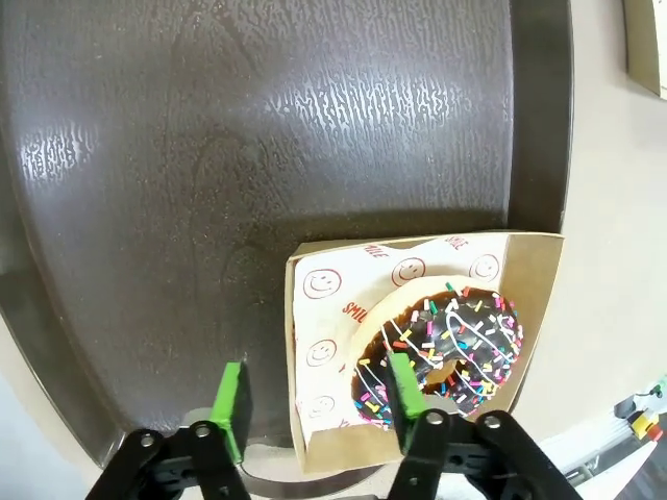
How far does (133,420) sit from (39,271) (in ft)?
0.376

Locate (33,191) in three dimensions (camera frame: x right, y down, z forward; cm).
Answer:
(-14.4, -3.1, 13.9)

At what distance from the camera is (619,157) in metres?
0.186

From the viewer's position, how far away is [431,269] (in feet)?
0.552

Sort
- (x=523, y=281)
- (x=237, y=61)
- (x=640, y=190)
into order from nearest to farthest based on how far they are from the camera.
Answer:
(x=237, y=61)
(x=523, y=281)
(x=640, y=190)

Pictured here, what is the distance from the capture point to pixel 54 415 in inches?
7.95

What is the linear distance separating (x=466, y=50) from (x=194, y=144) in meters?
0.127

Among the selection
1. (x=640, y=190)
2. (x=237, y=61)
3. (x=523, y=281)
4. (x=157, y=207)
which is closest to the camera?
(x=237, y=61)

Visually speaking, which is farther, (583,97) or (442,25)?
(583,97)

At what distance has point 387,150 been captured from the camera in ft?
0.526

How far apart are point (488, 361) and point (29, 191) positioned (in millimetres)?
239

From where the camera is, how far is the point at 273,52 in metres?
0.135

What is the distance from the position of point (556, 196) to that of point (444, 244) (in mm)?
62

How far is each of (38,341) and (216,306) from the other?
0.353 ft

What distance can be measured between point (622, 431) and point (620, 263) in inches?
32.72

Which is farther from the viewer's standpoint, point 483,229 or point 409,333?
point 483,229

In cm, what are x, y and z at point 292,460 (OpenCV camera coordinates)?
(-2.8, 14.3, 23.4)

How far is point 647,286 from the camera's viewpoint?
0.801 ft

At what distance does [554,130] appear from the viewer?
0.147 m

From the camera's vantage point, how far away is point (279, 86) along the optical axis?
0.465 feet

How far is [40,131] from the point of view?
0.129 metres

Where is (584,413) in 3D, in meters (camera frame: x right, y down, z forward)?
(0.262, 0.164, 0.306)
